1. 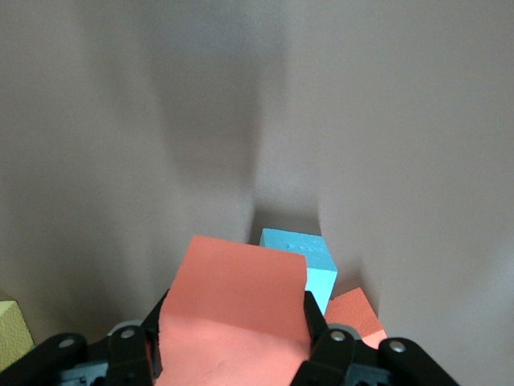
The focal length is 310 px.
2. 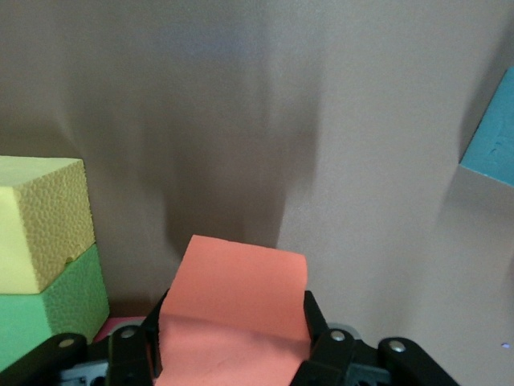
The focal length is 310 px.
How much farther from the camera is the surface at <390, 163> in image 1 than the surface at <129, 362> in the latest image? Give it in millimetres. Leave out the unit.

190

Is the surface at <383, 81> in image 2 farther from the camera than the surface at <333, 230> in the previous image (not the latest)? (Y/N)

N

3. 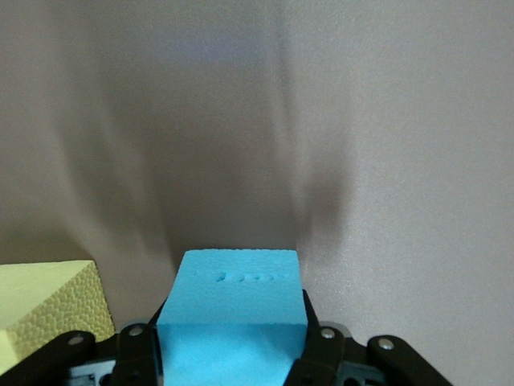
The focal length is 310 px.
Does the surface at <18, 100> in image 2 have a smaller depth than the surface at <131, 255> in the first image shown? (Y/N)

Y

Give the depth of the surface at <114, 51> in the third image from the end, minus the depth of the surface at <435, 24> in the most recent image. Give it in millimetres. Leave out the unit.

104

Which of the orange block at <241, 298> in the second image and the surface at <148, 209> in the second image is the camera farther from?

surface at <148, 209> in the second image

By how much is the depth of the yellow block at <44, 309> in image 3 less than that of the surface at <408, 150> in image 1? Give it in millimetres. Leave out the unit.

135

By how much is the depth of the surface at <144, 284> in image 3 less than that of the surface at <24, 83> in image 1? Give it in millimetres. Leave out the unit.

58

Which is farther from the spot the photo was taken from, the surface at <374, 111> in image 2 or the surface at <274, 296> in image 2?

surface at <374, 111> in image 2

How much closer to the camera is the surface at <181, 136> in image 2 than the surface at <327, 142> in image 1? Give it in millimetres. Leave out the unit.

81

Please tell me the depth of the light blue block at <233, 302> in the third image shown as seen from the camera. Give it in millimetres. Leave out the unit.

124

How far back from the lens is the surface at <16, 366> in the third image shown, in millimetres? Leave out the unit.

94

